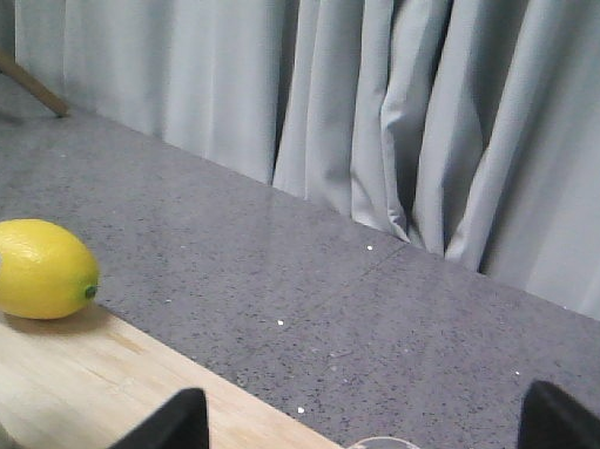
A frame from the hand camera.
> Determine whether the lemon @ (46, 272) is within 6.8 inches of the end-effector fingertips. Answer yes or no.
No.
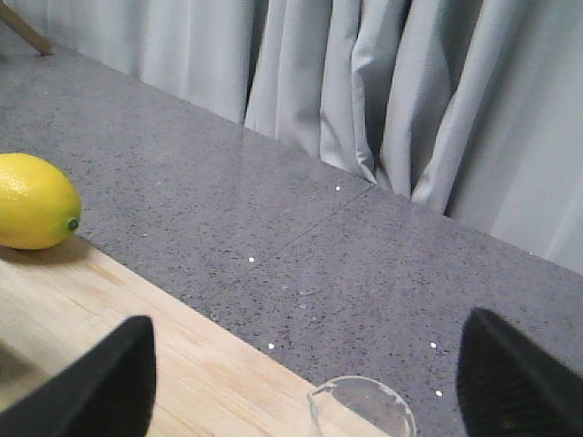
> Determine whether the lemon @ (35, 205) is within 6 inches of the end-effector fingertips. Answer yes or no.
No.
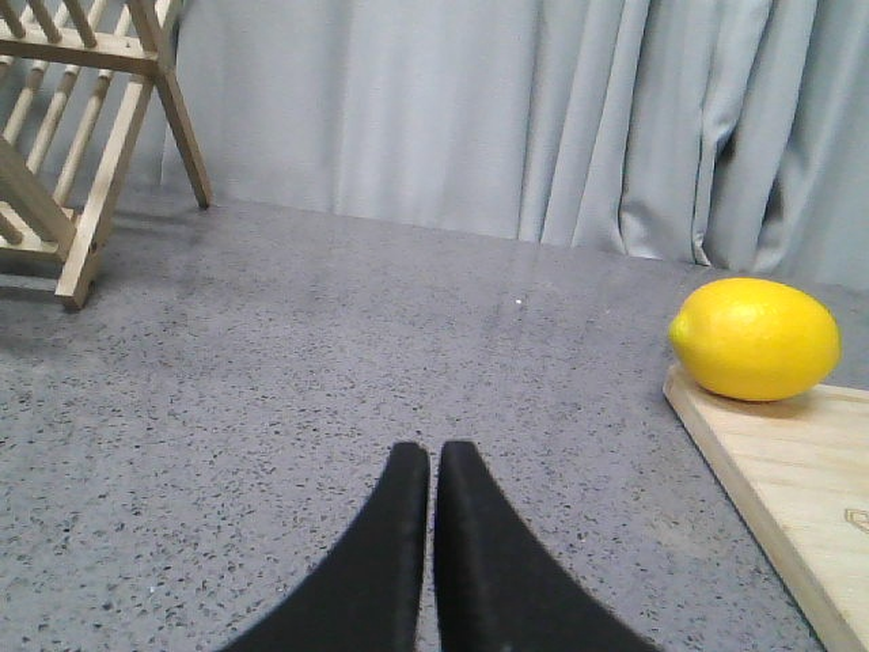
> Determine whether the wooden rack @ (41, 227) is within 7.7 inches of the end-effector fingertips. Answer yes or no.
No.
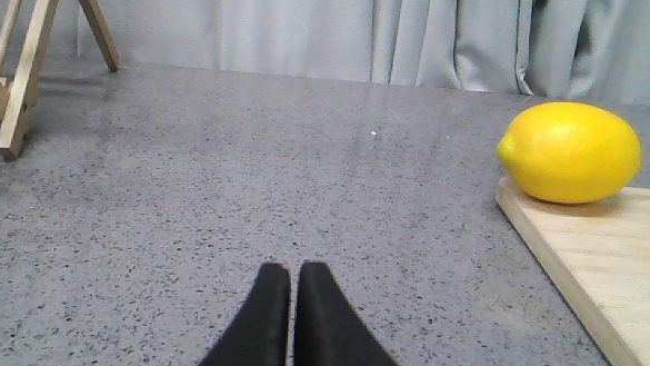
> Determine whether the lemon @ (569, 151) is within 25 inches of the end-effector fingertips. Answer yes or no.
Yes.
